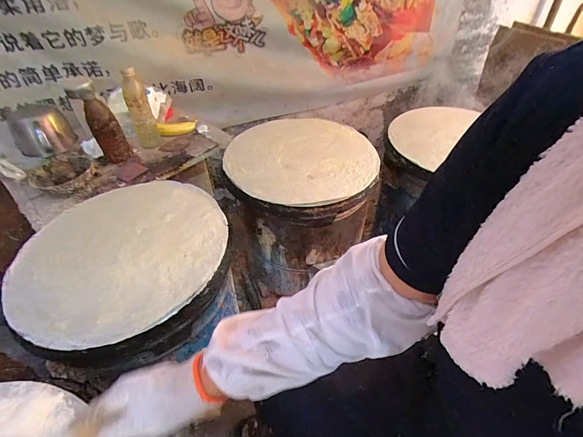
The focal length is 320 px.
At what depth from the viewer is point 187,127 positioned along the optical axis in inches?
40.76

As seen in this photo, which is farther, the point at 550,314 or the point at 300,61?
the point at 300,61

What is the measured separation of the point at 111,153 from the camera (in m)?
0.898

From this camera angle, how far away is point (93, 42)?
39.63 inches

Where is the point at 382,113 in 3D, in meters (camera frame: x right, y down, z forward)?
(0.448, -0.515, 1.589)

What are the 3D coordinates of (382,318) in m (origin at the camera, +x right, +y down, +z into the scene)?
(0.099, 0.108, 0.351)

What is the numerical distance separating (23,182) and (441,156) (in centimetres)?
110.1

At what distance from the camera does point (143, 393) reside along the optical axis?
34.7 centimetres

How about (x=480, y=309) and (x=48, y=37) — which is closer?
(x=480, y=309)

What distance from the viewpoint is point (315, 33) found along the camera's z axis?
4.084ft

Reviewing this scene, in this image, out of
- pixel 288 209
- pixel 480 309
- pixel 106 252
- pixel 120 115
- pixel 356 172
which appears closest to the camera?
pixel 480 309

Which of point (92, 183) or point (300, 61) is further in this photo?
point (300, 61)

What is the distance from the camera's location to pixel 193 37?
1091mm

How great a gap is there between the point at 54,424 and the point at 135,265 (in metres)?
0.243

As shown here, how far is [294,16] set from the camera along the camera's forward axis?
3.833 feet

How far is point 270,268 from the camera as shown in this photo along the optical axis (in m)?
0.927

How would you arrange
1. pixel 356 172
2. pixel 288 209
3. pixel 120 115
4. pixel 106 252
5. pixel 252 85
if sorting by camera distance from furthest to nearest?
pixel 252 85
pixel 120 115
pixel 356 172
pixel 288 209
pixel 106 252

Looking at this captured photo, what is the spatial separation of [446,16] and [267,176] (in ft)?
4.211

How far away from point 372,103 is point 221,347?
56.38 inches

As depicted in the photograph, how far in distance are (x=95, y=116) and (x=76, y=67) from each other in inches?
16.39

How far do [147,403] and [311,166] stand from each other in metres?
0.584

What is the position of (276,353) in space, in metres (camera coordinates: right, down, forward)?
(-0.016, 0.146, 0.350)

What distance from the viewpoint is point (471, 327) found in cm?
22.3
